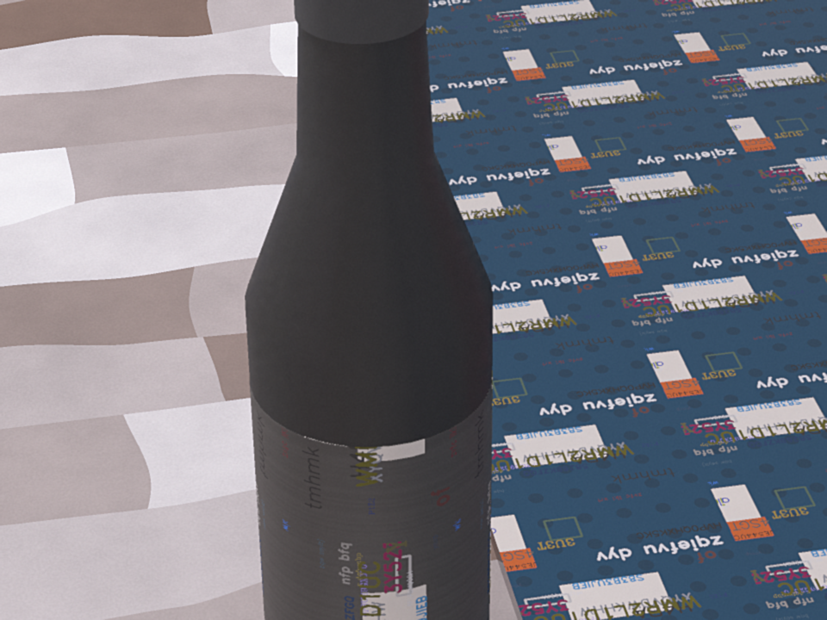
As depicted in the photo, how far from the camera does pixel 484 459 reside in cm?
56.5

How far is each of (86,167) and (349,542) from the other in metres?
0.35

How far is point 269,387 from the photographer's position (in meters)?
0.54

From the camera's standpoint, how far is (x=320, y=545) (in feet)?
1.84

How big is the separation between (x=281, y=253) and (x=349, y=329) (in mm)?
25

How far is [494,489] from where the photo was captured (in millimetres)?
2139

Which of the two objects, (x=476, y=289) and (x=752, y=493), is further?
(x=752, y=493)

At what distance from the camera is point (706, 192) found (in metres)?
2.57

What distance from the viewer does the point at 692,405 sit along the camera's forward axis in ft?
7.36

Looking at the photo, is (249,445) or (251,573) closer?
(251,573)

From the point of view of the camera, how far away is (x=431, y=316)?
527 millimetres

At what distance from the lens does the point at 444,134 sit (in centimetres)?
268.7

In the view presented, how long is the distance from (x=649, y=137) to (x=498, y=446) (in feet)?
2.03

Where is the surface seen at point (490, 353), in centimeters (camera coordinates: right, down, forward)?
(1.9, 1.1, 55.3)

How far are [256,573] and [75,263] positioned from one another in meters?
0.18

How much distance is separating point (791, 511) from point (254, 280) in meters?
1.62

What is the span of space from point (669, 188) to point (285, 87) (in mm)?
1695

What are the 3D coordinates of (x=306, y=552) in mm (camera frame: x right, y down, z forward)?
(-26, 60, 563)

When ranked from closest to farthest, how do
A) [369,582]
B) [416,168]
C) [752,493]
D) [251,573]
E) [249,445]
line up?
1. [416,168]
2. [369,582]
3. [251,573]
4. [249,445]
5. [752,493]

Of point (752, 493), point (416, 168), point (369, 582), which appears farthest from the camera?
point (752, 493)

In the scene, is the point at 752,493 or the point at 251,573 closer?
the point at 251,573

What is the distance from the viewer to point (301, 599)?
0.57 metres

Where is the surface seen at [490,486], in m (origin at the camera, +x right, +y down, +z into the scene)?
(0.020, 0.045, 0.578)
